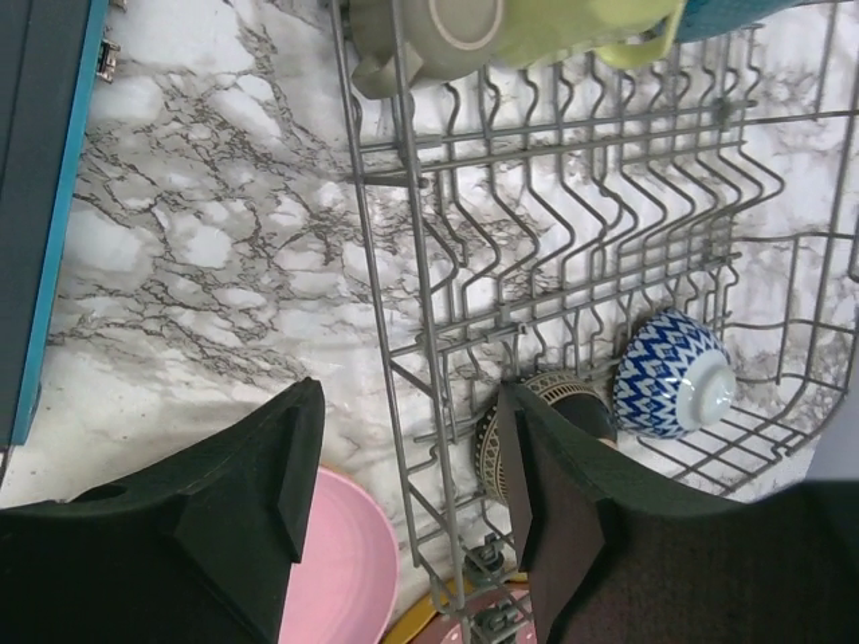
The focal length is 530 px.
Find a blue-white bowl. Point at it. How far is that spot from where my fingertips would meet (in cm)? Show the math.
Where the fingertips would meet: at (410, 395), depth: about 14.9 cm
Blue-white bowl: at (675, 383), depth: about 40.8 cm
Forward = object depth - fingertip depth = 40.8 - 14.9 = 25.9 cm
Right of the fingertips: about 19.5 cm
Down from the fingertips: about 2.4 cm
Distance = sqrt(forward^2 + right^2 + down^2) = sqrt(25.9^2 + 19.5^2 + 2.4^2) = 32.5 cm
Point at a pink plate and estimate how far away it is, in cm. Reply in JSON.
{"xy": [341, 593], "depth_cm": 34.4}
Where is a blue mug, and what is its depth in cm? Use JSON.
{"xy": [702, 20], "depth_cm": 33.0}
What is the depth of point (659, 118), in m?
0.397
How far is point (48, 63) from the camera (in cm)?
18.2
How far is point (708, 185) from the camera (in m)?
0.448
